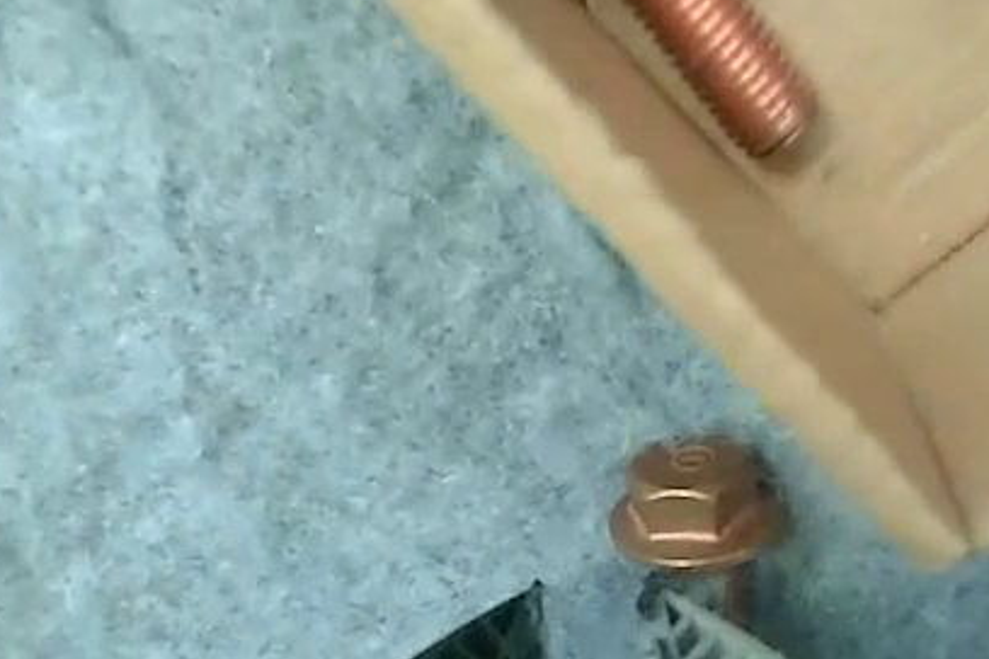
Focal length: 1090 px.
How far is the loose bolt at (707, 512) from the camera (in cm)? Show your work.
Real span: about 1.9 cm
Endpoints: (629, 465), (768, 549)
Span in the image = sqrt((768 - 629)^2 + (549 - 465)^2) = 162 px
Depth = focal length * real span / span in the image = 1090 * 1.9 / 162 = 12.8 cm
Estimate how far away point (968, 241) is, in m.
0.123
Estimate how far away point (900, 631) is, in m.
0.146
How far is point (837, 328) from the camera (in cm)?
9.9
